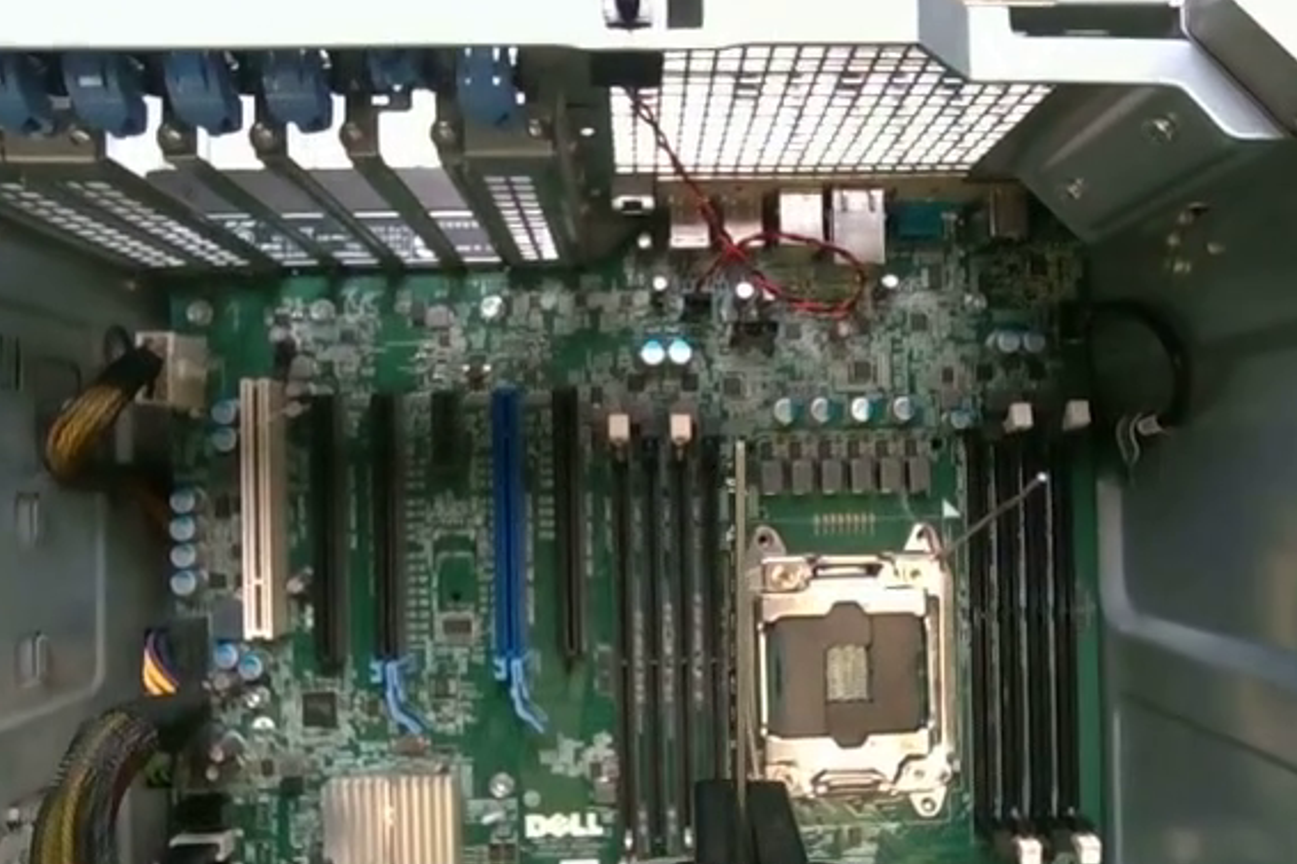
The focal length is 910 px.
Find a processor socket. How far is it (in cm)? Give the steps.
Location: (846, 677)
Edge pixels: (850, 556), (853, 795)
Apparent span = sqrt((853 - 850)^2 + (795 - 556)^2) = 239 px
Physical span ≈ 8.3 cm
Distance from the camera = focal length * physical span / apparent span = 910 * 8.3 / 239 = 31.6 cm
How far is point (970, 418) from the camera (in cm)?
31.3
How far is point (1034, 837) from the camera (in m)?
0.304
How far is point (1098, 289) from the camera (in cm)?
31.6
